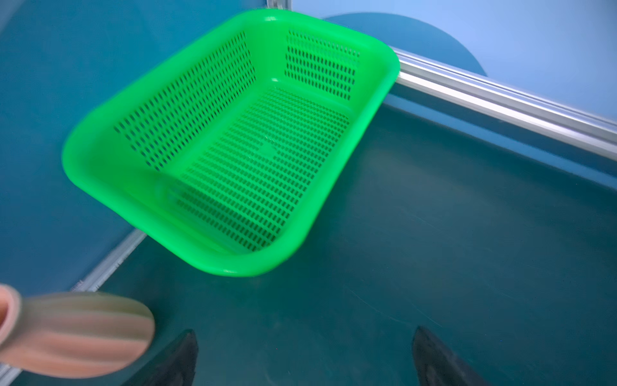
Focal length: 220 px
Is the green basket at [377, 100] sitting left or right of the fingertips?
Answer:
right
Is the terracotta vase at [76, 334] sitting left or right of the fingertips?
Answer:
left
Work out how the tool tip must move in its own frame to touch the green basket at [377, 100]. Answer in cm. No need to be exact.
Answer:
right by 8cm, then up by 7cm, then forward by 20cm
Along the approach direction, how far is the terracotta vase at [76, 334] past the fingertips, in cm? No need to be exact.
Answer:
4cm
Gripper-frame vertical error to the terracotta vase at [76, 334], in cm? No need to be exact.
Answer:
down by 6cm
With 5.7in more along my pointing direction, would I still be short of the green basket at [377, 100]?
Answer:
yes
